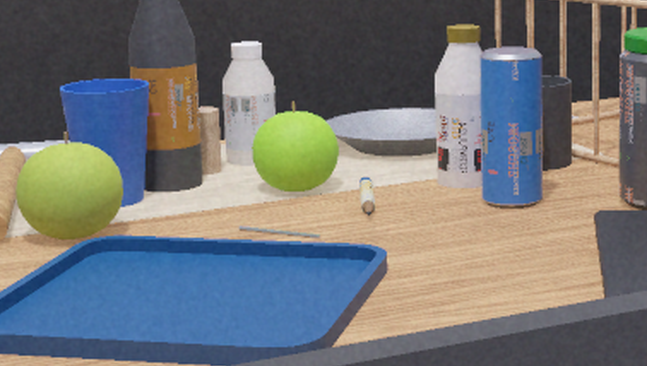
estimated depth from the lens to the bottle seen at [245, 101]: 1.29 m.
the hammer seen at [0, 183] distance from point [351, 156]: 0.35 m.
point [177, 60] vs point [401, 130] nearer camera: Point [177, 60].
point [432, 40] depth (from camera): 1.81 m.
